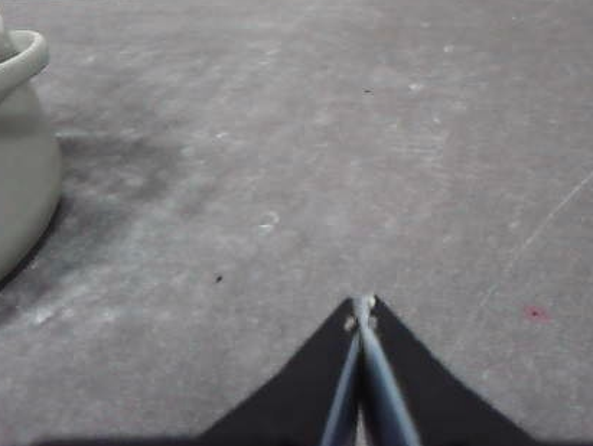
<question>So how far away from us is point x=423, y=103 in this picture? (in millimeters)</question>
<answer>Maybe 485 millimetres.</answer>
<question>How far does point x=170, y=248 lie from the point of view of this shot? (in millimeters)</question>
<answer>Estimated at 376 millimetres.</answer>
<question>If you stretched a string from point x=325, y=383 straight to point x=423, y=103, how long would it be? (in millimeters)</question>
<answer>About 418 millimetres, straight-line.</answer>
